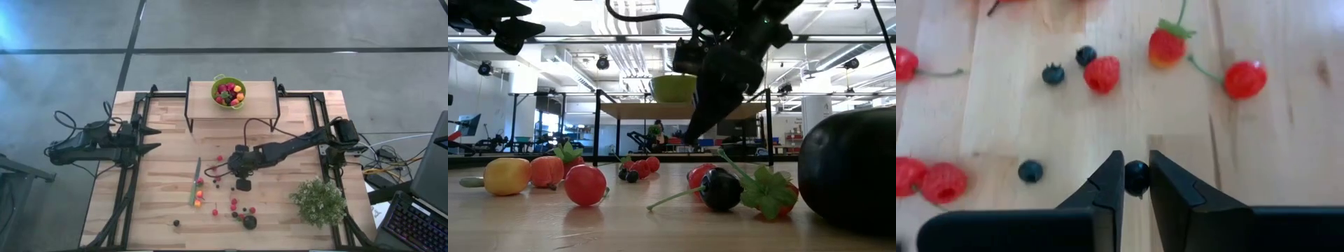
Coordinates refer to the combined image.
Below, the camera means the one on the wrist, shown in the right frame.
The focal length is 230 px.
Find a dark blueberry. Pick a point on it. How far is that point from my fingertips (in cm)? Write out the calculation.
Where the fingertips would meet: at (1141, 164), depth ≈ 10.9 cm
Dark blueberry: at (1137, 177), depth ≈ 10.2 cm
Forward = object depth − fingertip depth = 10.2 − 10.9 = -0.7 cm
Right of the fingertips ≈ -0.2 cm
Down from the fingertips ≈ 0.5 cm
Total distance = √(forward² + right² + down²) = √((-0.7)² + (-0.2)² + 0.5²) = 0.9 cm
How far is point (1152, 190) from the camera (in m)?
0.10
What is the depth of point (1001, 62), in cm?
17.1
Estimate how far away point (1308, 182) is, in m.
0.15
